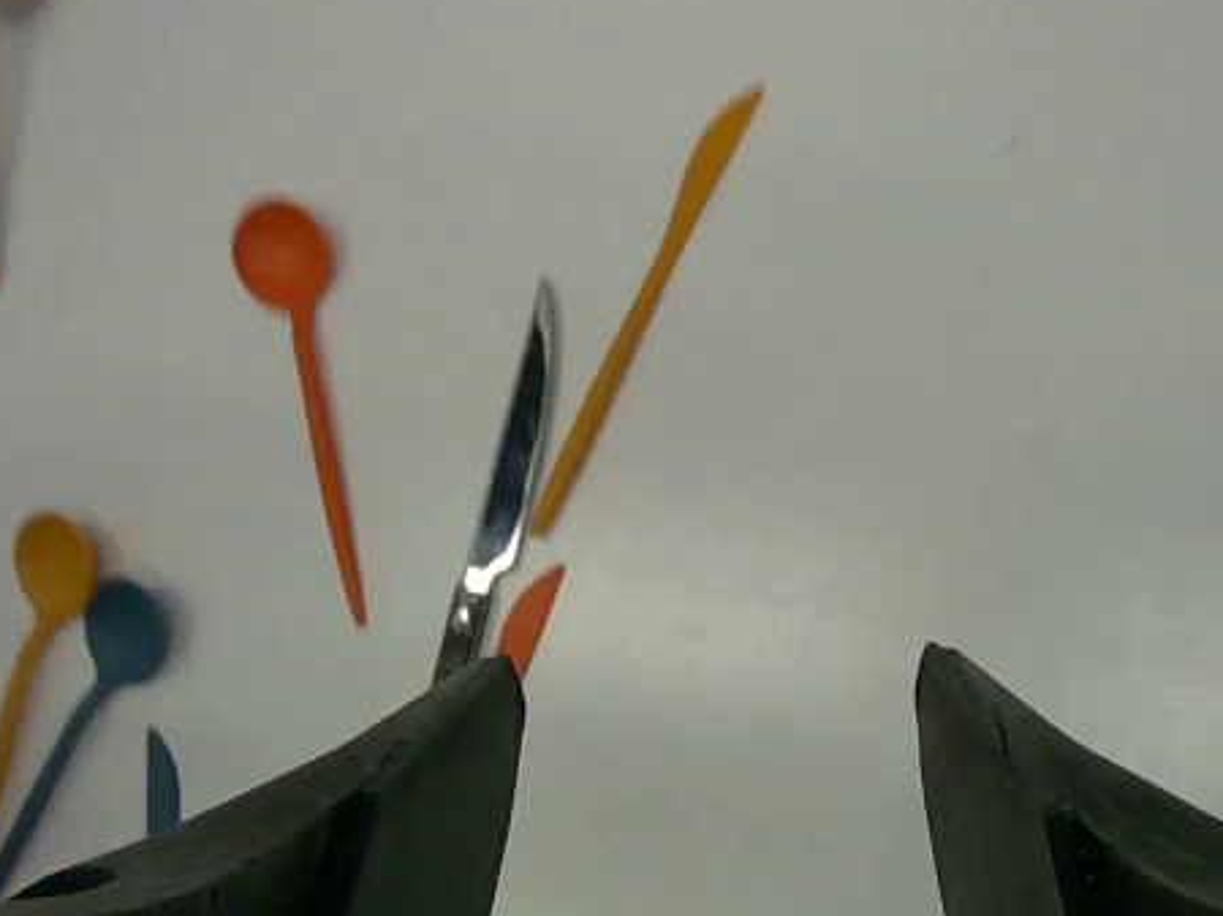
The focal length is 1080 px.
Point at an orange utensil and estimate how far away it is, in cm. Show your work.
Position in the image: (716, 145)
Endpoints: (529, 533), (741, 95)
Apparent size = sqrt((741 - 529)^2 + (533 - 95)^2) = 487 px
True size: about 17.4 cm
Distance = focal length * true size / apparent size = 1080 * 17.4 / 487 = 38.6 cm
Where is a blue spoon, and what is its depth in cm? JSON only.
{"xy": [126, 615], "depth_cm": 40.4}
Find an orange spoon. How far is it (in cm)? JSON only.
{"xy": [281, 254], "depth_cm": 41.2}
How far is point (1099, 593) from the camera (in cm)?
33.4
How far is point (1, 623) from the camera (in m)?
0.42
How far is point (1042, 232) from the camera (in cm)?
35.4
